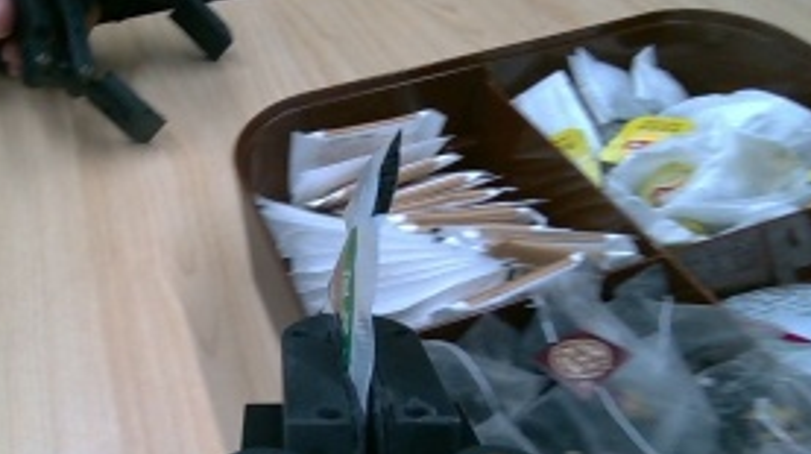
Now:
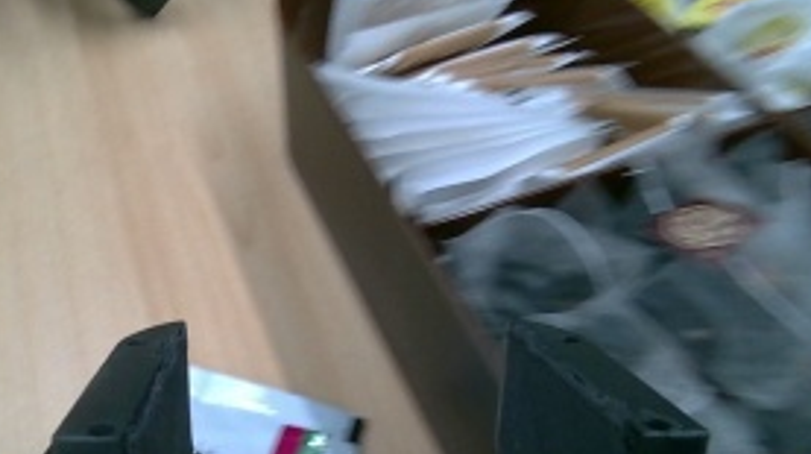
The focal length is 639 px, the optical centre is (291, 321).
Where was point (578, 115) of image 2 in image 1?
[488, 252]
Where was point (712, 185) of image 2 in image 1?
[592, 321]
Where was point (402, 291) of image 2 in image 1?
hidden
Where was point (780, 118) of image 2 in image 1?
[664, 256]
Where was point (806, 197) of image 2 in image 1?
[667, 333]
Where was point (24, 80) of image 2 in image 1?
[29, 199]
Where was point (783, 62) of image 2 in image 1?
[674, 203]
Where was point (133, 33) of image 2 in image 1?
[127, 157]
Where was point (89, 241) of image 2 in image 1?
[72, 349]
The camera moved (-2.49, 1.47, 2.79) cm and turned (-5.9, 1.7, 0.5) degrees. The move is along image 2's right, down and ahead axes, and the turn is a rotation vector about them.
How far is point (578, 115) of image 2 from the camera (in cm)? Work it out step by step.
Match in image 1: (488, 252)
Lens distortion: small
Corrected for the turn = (488, 252) rotated by (5.9, -1.7, -0.5) degrees = (470, 184)
Disparity in x = 470 - 578 = -108 px
Pixels from centre = 470 - 291 = 179 px
Depth = (focal length * move right - pixels from centre * move ahead) / disparity = (639 * (-2.49) - 179 * 2.79) / (-108) = (-1591.11 - 499.41) / (-108) = -2090.52 / (-108) = 19.4 cm
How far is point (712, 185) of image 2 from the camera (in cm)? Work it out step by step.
Match in image 1: (592, 321)
Lens distortion: small
Corrected for the turn = (592, 321) rotated by (5.9, -1.7, -0.5) degrees = (570, 253)
Disparity in x = 570 - 712 = -142 px
Pixels from centre = 570 - 291 = 279 px
Depth = (focal length * move right - pixels from centre * move ahead) / disparity = (639 * (-2.49) - 279 * 2.79) / (-142) = (-1591.11 - 778.41) / (-142) = -2369.52 / (-142) = 16.7 cm
